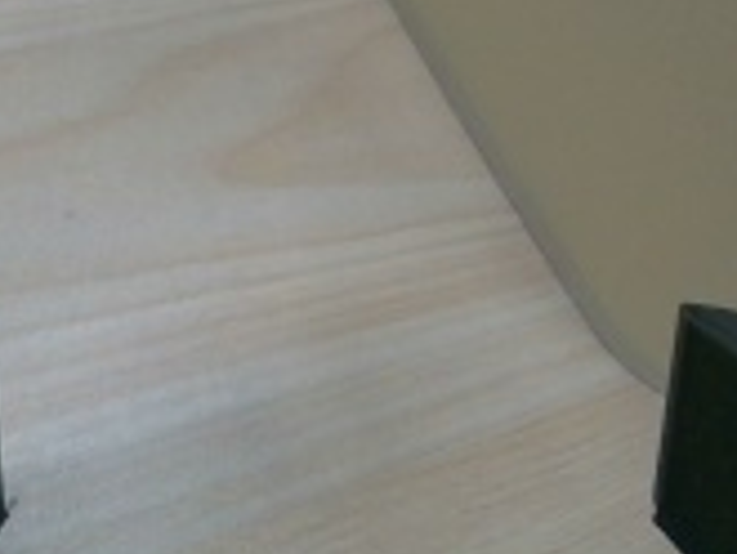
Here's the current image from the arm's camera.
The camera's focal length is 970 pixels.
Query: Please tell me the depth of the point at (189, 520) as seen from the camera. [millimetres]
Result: 125 millimetres
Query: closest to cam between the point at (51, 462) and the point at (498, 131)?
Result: The point at (51, 462)
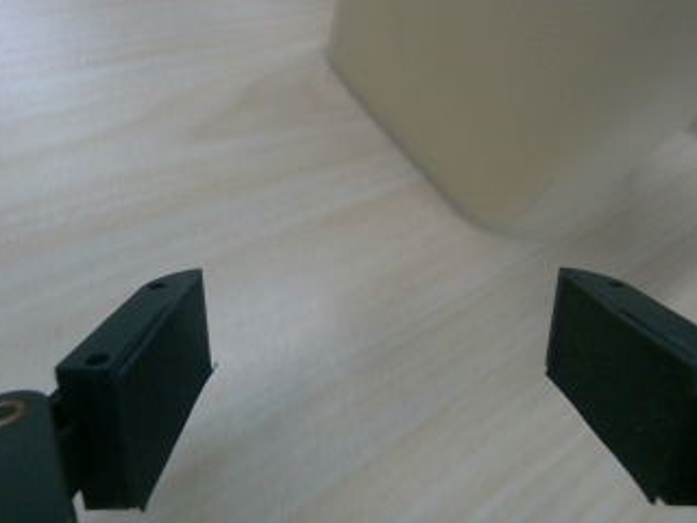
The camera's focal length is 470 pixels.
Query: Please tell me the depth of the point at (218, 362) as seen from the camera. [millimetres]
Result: 140 millimetres
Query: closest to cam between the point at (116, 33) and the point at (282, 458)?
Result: The point at (282, 458)
